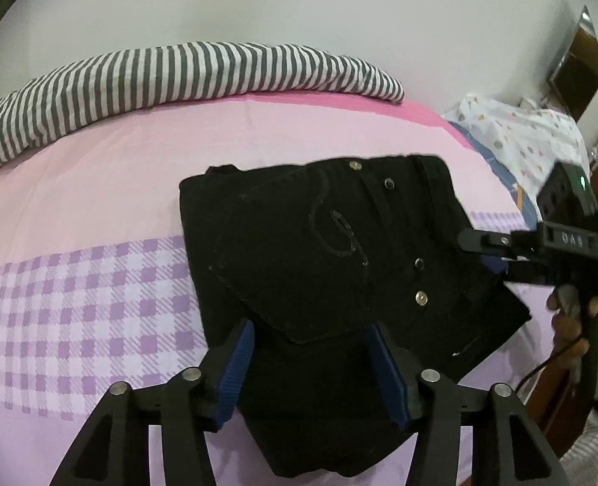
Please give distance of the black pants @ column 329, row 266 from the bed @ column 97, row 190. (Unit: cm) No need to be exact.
Around 23 centimeters.
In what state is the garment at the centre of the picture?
Folded and lying down
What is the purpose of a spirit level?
A spirit level is used to check whether a surface is horizontal or vertical.
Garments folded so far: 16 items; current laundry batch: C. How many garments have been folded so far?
So far, 16 garments have been folded.
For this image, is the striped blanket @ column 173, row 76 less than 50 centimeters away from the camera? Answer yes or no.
Yes.
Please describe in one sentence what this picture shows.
A black garment with metal buttons lies on a pink and purple bed sheet beside a long striped cushion, with black gripper parts visible at the edges of the view.
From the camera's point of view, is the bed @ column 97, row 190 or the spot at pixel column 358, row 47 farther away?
The spot at pixel column 358, row 47.
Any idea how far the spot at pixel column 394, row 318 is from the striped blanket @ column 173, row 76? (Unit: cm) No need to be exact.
Around 37 centimeters.
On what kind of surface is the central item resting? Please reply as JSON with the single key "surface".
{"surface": "bed"}
